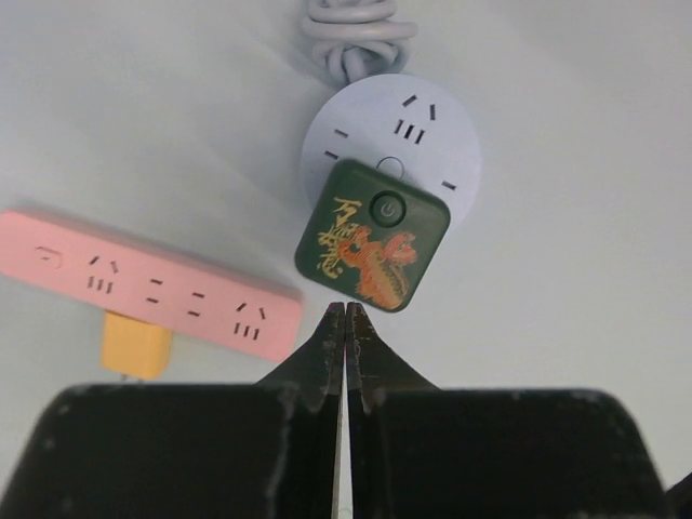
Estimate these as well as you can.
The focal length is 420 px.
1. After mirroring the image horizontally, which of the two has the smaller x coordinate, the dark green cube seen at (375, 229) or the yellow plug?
the dark green cube
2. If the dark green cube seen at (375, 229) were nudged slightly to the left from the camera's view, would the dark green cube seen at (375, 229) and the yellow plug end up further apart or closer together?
closer together
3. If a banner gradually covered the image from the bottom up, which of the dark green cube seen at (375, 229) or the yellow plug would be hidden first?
the yellow plug
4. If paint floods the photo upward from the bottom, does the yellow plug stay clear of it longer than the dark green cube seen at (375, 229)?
no
